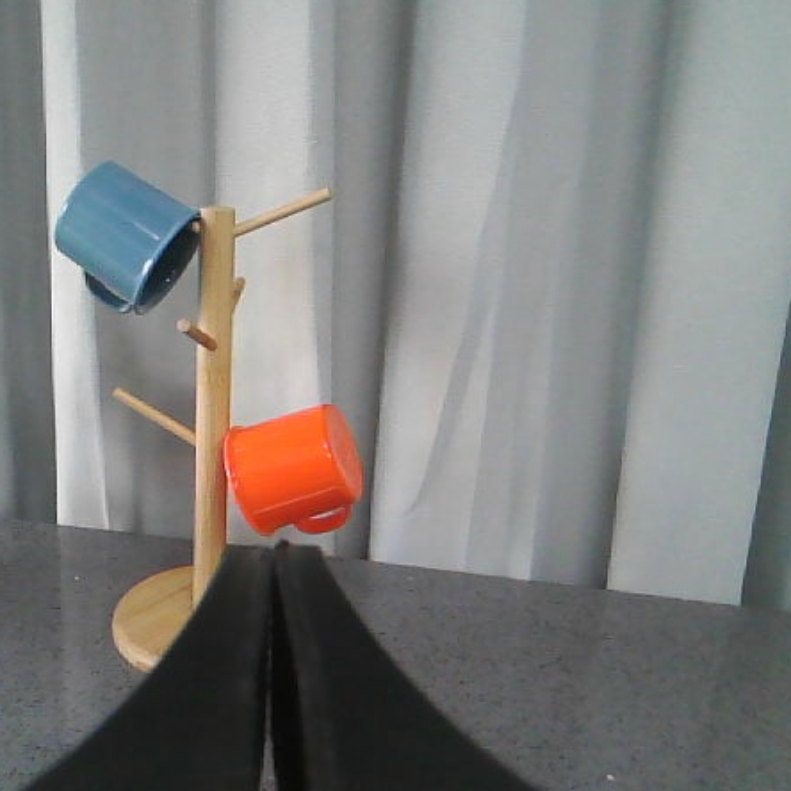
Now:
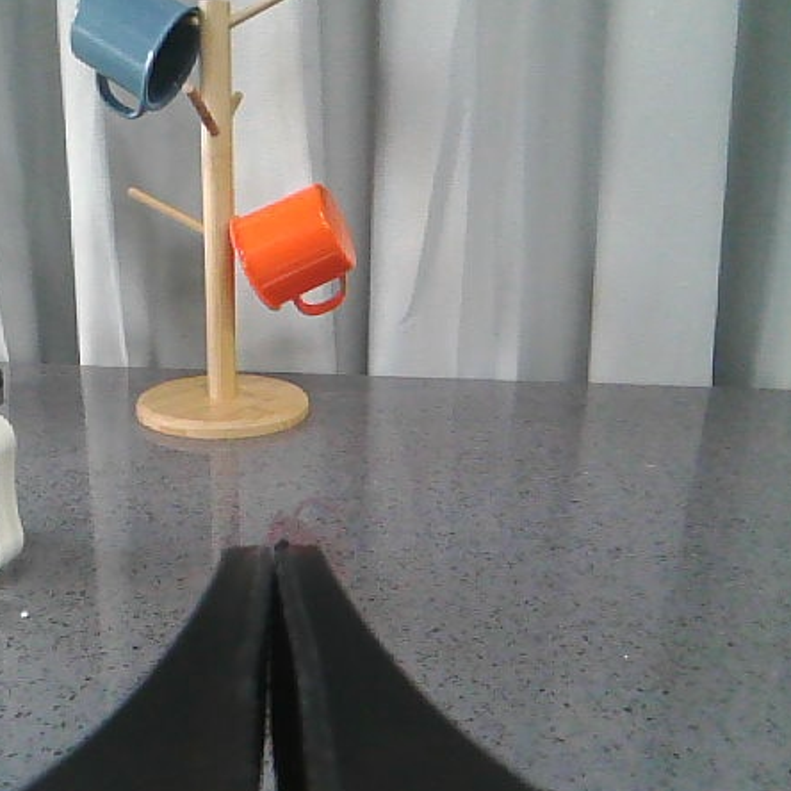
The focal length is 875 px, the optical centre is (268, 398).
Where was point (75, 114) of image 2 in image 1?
[61, 272]
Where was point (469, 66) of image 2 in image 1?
[496, 262]
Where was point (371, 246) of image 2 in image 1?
[378, 433]
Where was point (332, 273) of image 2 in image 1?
[334, 504]
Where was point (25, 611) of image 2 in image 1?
out of view
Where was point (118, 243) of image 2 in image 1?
[103, 405]
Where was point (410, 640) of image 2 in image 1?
out of view
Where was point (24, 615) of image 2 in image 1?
out of view
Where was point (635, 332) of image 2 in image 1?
[661, 544]
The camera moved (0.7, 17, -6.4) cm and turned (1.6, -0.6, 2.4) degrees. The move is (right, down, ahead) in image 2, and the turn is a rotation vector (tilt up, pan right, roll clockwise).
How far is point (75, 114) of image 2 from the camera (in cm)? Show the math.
In image 1: (61, 272)
Lens distortion: small
Without the rotation = (61, 272) rotated by (-1.6, 0.6, -2.4) degrees = (67, 306)
Parallax in y = 306 - 114 = 192 px
Pixels from centre = 306 - 398 = -92 px
Depth = (focal length × move down - pixels from centre × move ahead) / parallax = (875 × 17 - (-92) × (-6.4)) / 192 = (14875 - 588.8) / 192 = 14286.2 / 192 = 74.4 cm
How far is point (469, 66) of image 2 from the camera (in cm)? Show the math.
In image 1: (496, 262)
Lens distortion: small
Without the rotation = (496, 262) rotated by (-1.6, 0.6, -2.4) degrees = (499, 277)
Parallax in y = 277 - 66 = 211 px
Pixels from centre = 277 - 398 = -121 px
Depth = (focal length × move down - pixels from centre × move ahead) / parallax = (875 × 17 - (-121) × (-6.4)) / 211 = (14875 - 774.4) / 211 = 14100.6 / 211 = 66.8 cm
